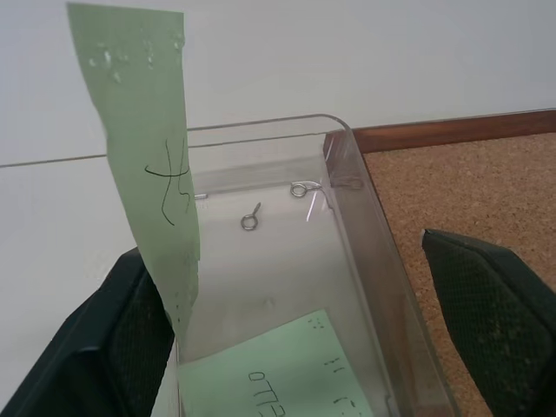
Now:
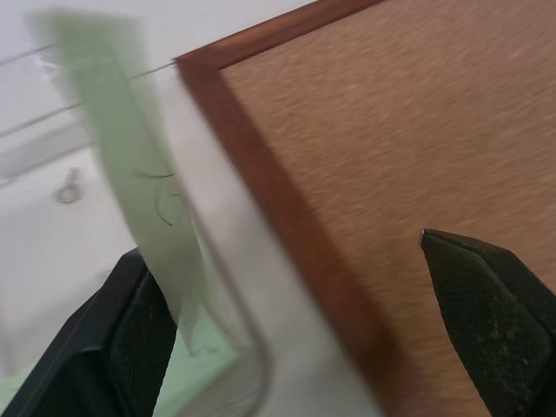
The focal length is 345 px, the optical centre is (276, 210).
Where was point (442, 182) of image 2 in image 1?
hidden
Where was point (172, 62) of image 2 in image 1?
[323, 134]
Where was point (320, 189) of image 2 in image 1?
[425, 286]
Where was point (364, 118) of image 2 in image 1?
[479, 236]
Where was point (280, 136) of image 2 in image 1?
[401, 227]
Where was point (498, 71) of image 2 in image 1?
out of view
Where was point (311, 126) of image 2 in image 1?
[430, 227]
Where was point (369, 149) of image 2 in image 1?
hidden
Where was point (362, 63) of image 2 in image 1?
[488, 186]
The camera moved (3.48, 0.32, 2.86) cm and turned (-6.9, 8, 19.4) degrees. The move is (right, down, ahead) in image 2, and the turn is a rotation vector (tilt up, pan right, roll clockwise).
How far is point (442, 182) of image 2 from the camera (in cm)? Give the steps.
Match in image 1: hidden, so can't triangulate
Depth by eye ≈ 14.9 cm
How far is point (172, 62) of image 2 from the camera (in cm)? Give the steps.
Match in image 1: (323, 134)
Lens distortion: small
Without the rotation = (323, 134) rotated by (6.9, -8, -19.4) degrees = (240, 87)
Shift in x = 240 - 172 = 68 px
Pixels from centre = 240 - 276 = -36 px
Depth = (focal length * move right - pixels from centre * move ahead) / shift = (345 * 3.48 - (-36) * 2.86) / 68 = (1200.6 - (-102.96)) / 68 = 1303.56 / 68 = 19.2 cm
